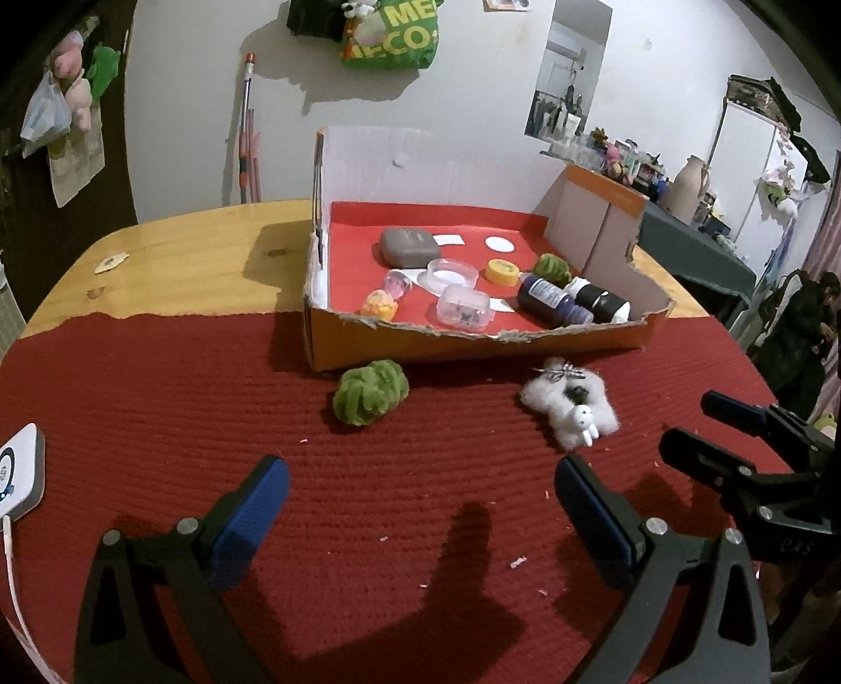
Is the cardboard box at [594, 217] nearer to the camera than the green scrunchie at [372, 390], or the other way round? The green scrunchie.
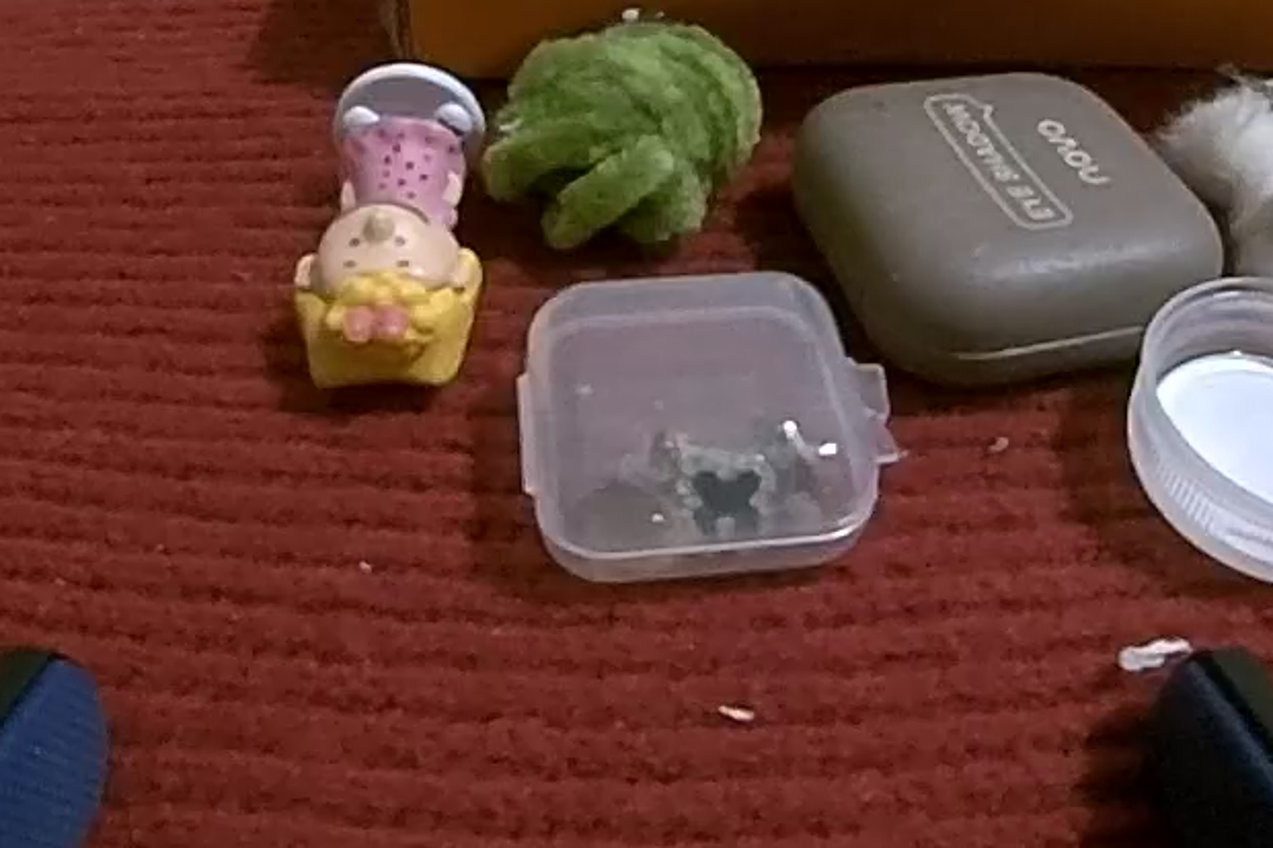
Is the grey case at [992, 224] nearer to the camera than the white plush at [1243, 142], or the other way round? The grey case.
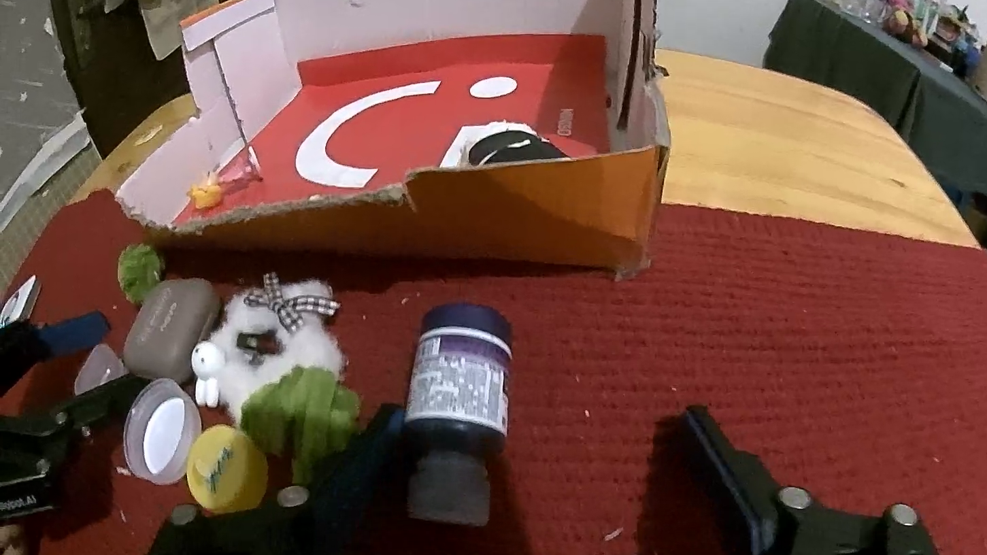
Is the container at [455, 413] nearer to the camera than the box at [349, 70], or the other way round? The container.
